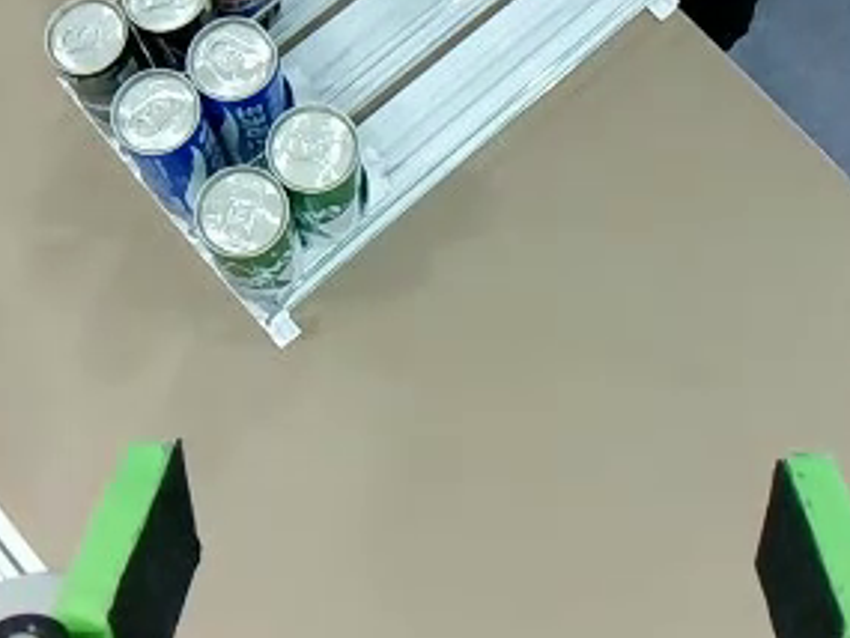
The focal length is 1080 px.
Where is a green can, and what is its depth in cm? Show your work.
Pixel: (314, 150)
Edge pixels: (279, 180), (360, 160)
Size in the image = √((360 - 279)² + (180 - 160)²) = 83 px
Physical size ≈ 4.6 cm
Depth = focal length · physical size / size in the image = 1080 · 4.6 / 83 = 59.9 cm
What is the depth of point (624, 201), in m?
0.73
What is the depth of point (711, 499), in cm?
68.1
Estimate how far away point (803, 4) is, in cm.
180.7
